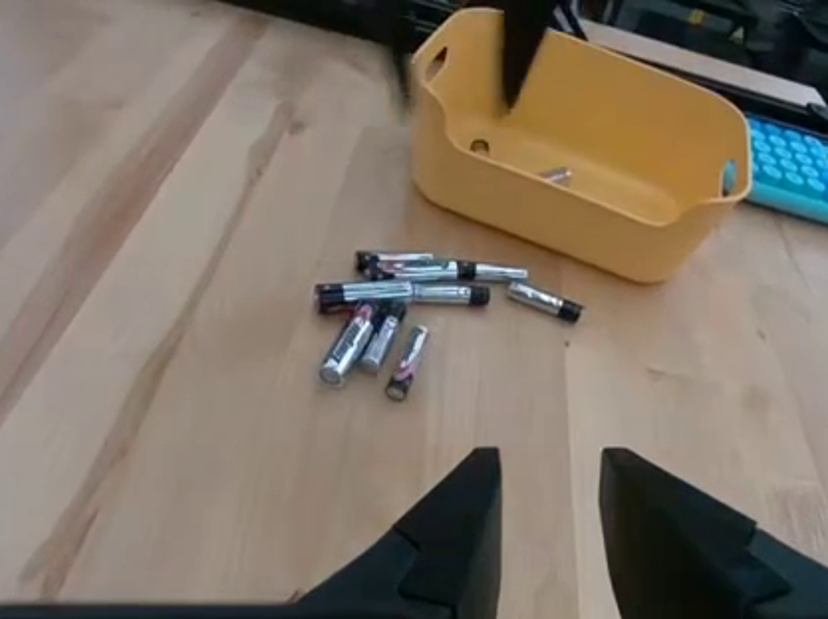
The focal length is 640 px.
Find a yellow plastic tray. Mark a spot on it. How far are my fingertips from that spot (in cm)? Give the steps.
Where the fingertips would meet: at (554, 467), depth ≈ 10.9 cm
Yellow plastic tray: at (578, 147), depth ≈ 49.1 cm
Forward = object depth - fingertip depth = 49.1 - 10.9 = 38.2 cm
Right of the fingertips ≈ 5.6 cm
Down from the fingertips ≈ -18.1 cm
Total distance = √(forward² + right² + down²) = √(38.2² + 5.6² + (-18.1)²) = 42.6 cm
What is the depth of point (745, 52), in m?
2.087
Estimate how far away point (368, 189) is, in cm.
40.5
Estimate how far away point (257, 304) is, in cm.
32.0
